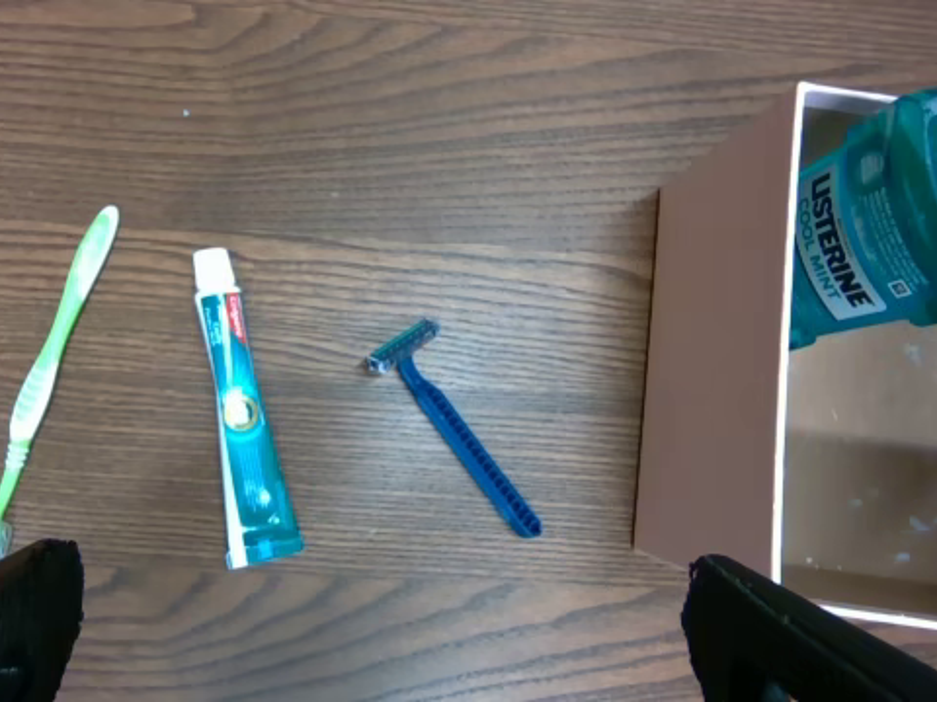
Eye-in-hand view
From the hand camera, give the bottle @ (900, 195)'s vertical offset from the gripper centerline. Roughly is fine. 3 cm up.
How far should the end effector advance along its axis to be level with the bottle @ (900, 195)? Roughly is fine. 14 cm.
Does the bottle @ (900, 195) lie left or right of the jaws? Right.
